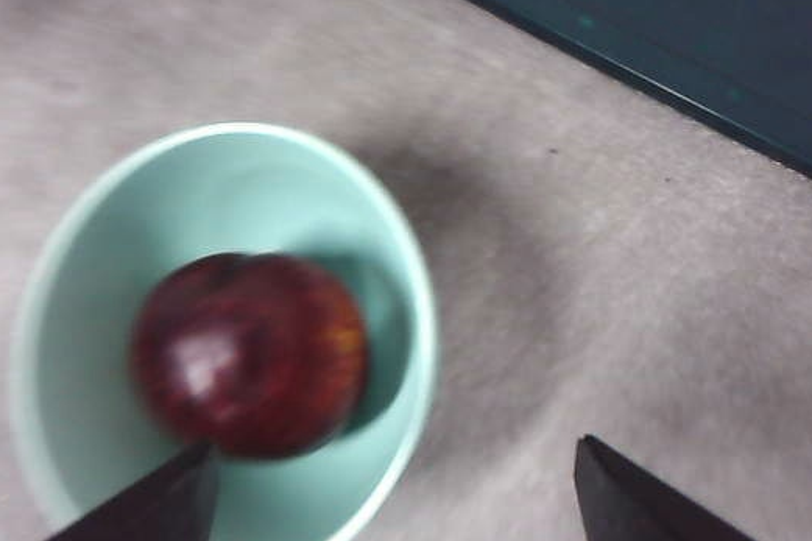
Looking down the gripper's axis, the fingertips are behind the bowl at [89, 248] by 0.082 m.
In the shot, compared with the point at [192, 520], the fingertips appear higher.
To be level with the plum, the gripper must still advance 0.053 m.
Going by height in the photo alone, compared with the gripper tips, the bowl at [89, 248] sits higher.
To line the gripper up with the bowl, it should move 0.085 m left and 0.013 m up.
